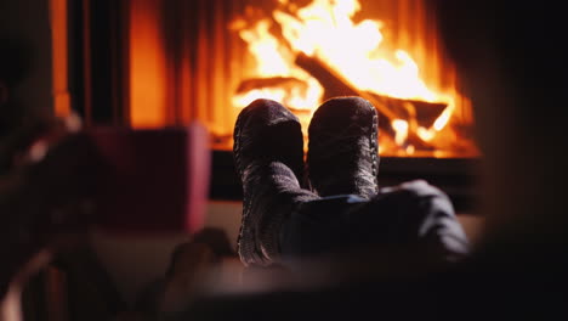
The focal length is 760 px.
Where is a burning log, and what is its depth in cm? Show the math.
Pixel: (376, 100)
Opposite edges: (295, 61), (430, 125)
Apparent size = √((430 - 295)² + (125 - 61)²) = 149 px
Actual size ≈ 27.0 cm
Depth = focal length · actual size / apparent size = 760 · 27.0 / 149 = 137.7 cm
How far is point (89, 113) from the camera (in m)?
1.288
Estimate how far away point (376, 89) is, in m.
1.371
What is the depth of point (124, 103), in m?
1.311
